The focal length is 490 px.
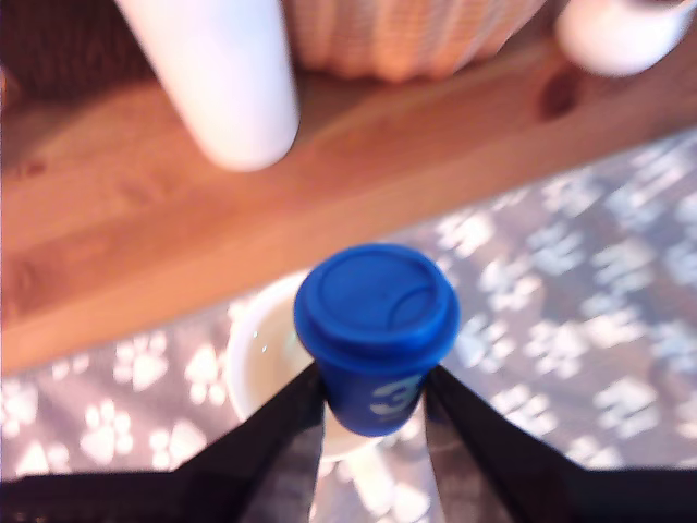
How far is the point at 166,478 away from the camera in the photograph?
0.058m

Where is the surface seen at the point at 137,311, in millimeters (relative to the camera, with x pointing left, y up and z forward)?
(132, -31, 313)

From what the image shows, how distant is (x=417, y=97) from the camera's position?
1.186ft

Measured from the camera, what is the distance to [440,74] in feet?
1.181

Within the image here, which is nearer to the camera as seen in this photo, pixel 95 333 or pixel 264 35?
pixel 264 35

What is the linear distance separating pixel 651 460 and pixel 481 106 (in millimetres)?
252

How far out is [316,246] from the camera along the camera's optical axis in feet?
1.071

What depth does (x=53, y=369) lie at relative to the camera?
30.1 cm

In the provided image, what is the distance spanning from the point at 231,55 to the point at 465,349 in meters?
0.211

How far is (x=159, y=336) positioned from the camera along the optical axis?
0.307 m

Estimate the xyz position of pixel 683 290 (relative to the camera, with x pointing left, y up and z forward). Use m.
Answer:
(-0.214, -0.018, 0.317)

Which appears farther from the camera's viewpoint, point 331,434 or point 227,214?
point 227,214

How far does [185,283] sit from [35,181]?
0.429ft

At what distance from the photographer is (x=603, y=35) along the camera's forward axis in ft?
1.131

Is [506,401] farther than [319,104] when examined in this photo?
No

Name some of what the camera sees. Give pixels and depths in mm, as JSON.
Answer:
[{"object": "blue coffee capsule", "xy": [377, 336], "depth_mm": 89}]

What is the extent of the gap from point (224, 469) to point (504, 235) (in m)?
0.282

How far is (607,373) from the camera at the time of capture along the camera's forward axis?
0.990 ft
